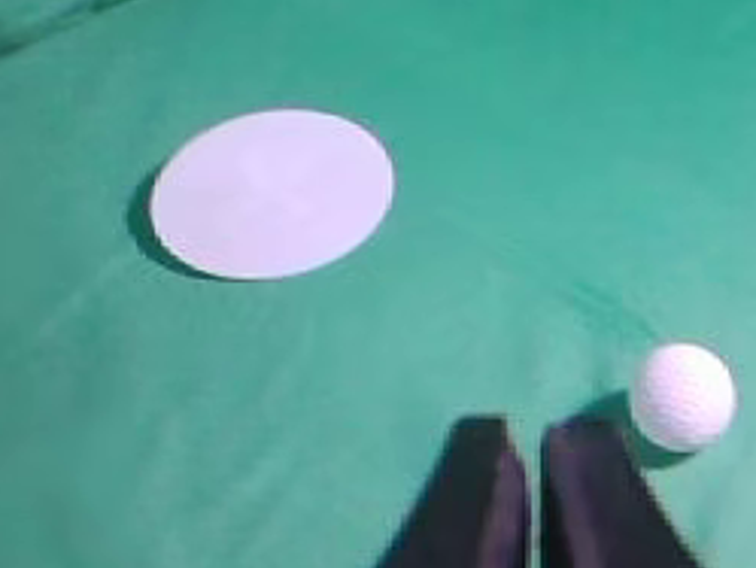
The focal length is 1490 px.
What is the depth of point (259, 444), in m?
0.602
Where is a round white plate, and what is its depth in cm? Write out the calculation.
Position in the image: (271, 195)
Opposite edges: (153, 194), (393, 194)
Size in the image = 393 - 153 = 240 px
Physical size ~ 12.4 cm
Distance = focal length * physical size / size in the image = 1490 * 12.4 / 240 = 77.0 cm
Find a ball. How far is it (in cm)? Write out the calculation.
Position in the image: (684, 396)
Opposite edges: (638, 375), (731, 421)
Size in the image = sqrt((731 - 638)**2 + (421 - 375)**2) = 104 px
Physical size ~ 3.8 cm
Distance = focal length * physical size / size in the image = 1490 * 3.8 / 104 = 54.4 cm
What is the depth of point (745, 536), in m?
0.537
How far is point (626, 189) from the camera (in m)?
0.720
